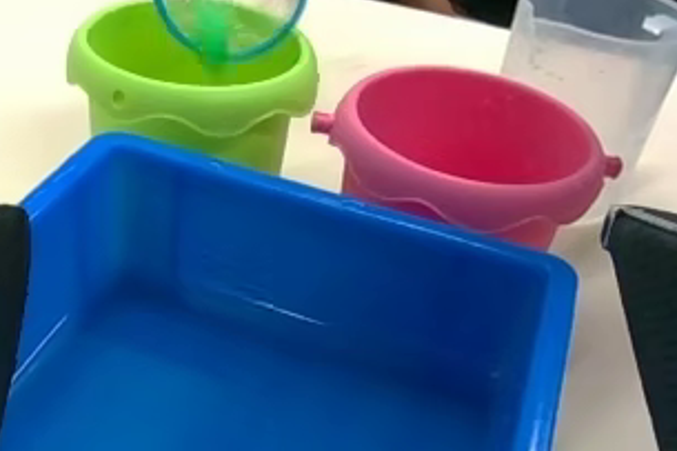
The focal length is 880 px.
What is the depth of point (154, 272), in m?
0.371
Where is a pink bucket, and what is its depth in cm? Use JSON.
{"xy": [473, 149], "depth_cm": 44.9}
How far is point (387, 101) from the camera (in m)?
0.419
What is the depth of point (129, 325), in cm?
36.2
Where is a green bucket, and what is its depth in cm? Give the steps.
Location: (147, 87)
Endpoints: (70, 56), (311, 108)
Size in pixels = sqrt((311 - 70)**2 + (108 - 56)**2) = 247 px
True size ~ 11.1 cm
Distance from the camera = focal length * true size / size in pixels = 880 * 11.1 / 247 = 39.5 cm
